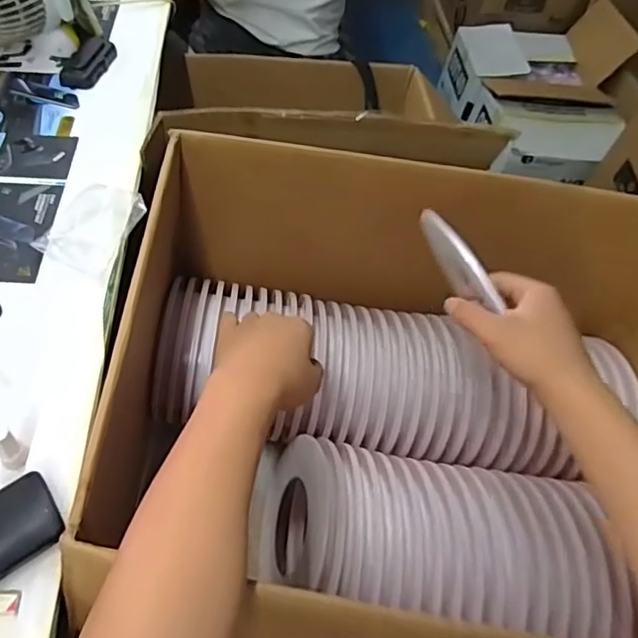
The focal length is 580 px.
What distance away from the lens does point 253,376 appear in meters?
0.456

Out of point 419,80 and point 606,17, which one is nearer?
point 419,80

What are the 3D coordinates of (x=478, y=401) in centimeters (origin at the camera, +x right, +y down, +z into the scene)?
(18.5, 9.1, 76.2)

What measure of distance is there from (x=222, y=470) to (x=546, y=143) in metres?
1.596

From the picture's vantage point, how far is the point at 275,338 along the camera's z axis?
1.649 ft

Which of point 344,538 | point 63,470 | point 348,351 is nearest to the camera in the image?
point 63,470

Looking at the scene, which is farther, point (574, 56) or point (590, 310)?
point (574, 56)

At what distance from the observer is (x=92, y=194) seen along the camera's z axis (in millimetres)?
581

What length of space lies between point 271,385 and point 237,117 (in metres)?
0.368

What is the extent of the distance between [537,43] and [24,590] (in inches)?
88.74

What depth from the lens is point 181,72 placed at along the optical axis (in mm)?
1071

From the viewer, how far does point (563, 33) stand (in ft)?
6.916

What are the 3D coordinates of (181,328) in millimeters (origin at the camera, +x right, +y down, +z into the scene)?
(-174, 9, 711)

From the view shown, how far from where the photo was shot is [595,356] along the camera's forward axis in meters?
0.812

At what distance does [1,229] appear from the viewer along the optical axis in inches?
22.32

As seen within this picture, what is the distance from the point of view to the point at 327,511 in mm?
645

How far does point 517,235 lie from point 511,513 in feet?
1.174

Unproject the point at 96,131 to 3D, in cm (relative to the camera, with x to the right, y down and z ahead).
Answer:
(-28.2, -23.7, 66.9)

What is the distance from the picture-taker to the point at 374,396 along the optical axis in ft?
2.487

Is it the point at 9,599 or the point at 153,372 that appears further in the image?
the point at 153,372

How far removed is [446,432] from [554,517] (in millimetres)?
139

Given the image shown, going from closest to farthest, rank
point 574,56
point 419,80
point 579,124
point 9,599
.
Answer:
point 9,599
point 419,80
point 579,124
point 574,56

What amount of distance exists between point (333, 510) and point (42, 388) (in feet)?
1.058
